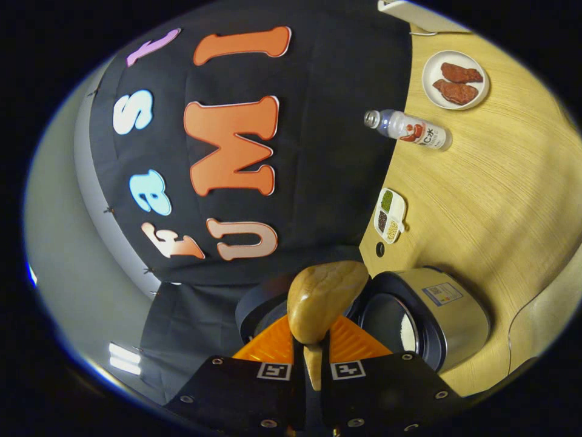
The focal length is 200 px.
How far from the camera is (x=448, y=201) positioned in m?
0.30

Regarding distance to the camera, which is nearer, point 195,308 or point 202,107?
point 202,107

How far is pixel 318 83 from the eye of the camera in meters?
0.41

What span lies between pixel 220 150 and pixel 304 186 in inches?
12.39

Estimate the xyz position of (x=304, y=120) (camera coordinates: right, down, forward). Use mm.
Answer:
(31, -320, 495)

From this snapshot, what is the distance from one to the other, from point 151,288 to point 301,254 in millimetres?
1185

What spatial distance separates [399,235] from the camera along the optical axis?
521 mm

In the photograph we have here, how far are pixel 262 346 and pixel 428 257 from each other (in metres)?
0.45

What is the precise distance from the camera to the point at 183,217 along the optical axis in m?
0.76

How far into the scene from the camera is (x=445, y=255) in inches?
12.13

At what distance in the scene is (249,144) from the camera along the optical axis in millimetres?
551

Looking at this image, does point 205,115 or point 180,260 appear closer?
point 205,115

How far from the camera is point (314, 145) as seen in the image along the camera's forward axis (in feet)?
1.81

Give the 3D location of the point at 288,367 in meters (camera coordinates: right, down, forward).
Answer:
(-0.003, 0.073, 0.061)

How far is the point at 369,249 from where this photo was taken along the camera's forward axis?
2.571ft

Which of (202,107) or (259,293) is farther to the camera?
(202,107)

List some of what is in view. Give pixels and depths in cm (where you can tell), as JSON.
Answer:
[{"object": "rice cooker", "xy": [440, 321], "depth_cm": 14.1}, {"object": "drink bottle", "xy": [410, 130], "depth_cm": 25.9}, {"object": "wooden table", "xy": [501, 188]}, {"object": "small divided dish", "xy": [390, 215], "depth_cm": 56.0}, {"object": "wooden spoon", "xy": [323, 298], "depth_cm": 8.4}]

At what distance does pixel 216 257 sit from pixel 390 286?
2.752 ft
